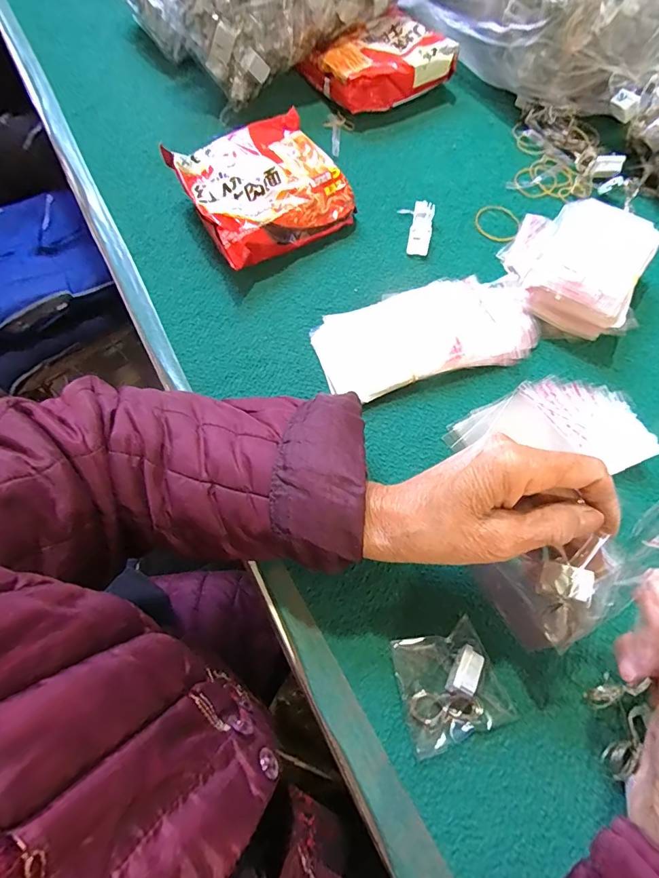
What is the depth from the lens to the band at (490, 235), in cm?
41.9
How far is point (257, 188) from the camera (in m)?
0.381
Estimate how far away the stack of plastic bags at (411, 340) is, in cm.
36.0
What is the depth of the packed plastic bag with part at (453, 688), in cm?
26.4
